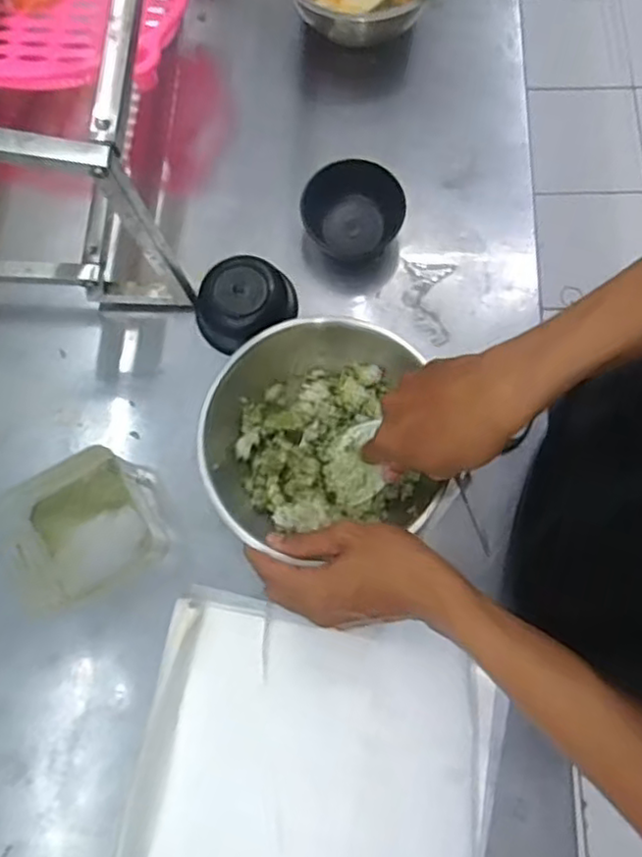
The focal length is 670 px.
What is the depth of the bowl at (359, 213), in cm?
62.3
